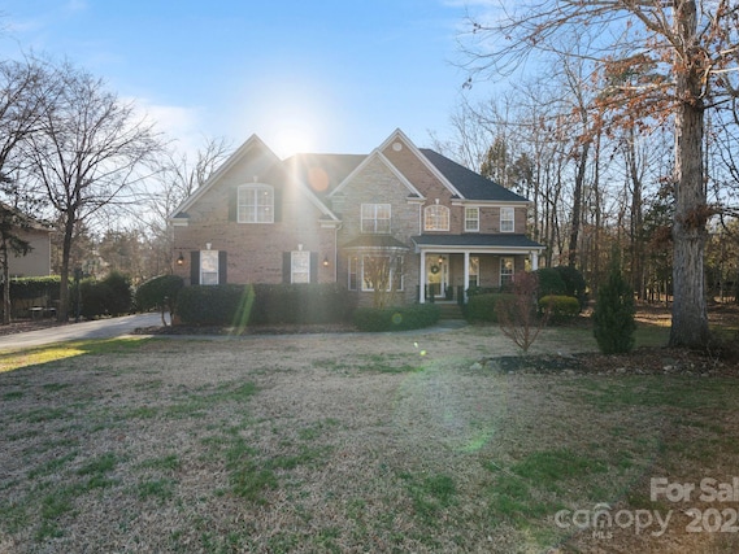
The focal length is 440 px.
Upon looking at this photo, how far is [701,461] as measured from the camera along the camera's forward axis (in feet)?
13.1

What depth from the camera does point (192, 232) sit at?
58.2ft

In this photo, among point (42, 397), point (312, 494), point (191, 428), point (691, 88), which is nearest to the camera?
point (312, 494)

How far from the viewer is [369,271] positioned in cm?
1680

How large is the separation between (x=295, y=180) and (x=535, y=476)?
1595 cm

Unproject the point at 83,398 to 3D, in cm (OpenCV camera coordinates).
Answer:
(-394, 168, 612)

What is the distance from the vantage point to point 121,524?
9.94ft

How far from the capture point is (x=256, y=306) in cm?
1586

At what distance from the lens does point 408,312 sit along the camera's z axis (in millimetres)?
15525

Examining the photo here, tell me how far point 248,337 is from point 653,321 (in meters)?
15.6

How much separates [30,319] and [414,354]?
2281 centimetres

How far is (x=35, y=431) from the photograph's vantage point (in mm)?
4830

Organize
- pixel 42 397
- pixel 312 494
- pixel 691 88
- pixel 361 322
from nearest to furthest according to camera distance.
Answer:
1. pixel 312 494
2. pixel 42 397
3. pixel 691 88
4. pixel 361 322

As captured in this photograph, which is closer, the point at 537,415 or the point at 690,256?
the point at 537,415

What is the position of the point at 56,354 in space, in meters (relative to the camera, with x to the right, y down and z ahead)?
(-6.99, 1.74, 9.92)

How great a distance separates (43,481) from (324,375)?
445 cm

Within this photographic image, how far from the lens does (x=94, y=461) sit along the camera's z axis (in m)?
4.03

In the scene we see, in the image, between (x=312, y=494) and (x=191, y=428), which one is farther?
(x=191, y=428)

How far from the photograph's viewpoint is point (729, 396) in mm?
6140

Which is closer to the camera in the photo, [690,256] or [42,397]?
[42,397]

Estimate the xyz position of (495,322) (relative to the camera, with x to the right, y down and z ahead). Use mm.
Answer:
(4842, 1748, 17101)

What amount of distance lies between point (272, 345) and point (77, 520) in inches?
333

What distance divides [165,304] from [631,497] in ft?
52.0
